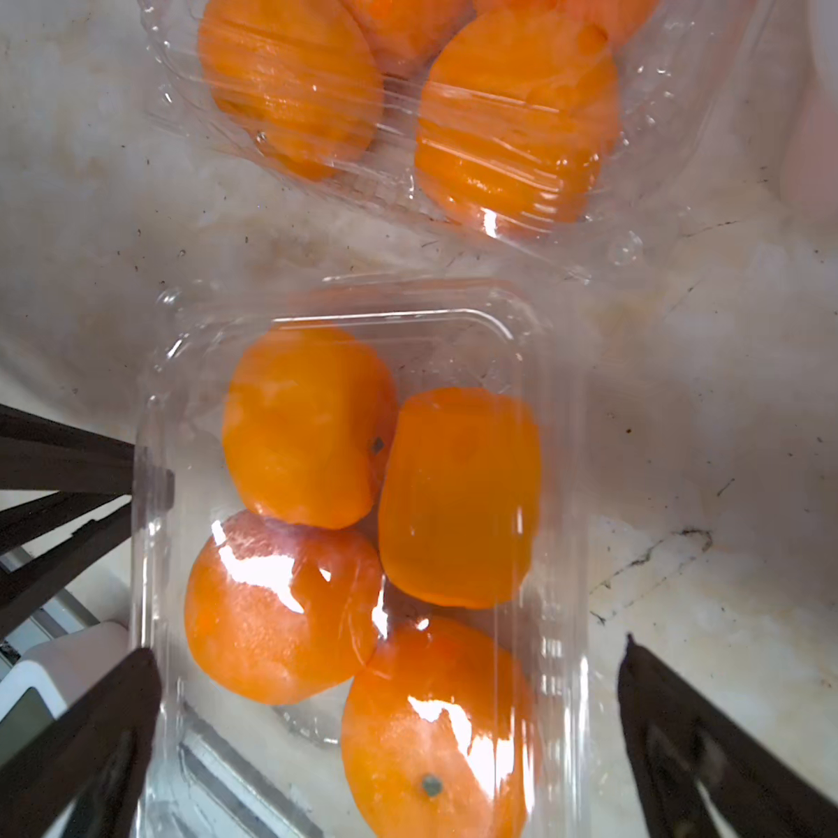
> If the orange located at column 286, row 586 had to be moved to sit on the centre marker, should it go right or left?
Right
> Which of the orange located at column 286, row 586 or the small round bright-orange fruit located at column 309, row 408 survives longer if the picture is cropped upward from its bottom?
The small round bright-orange fruit
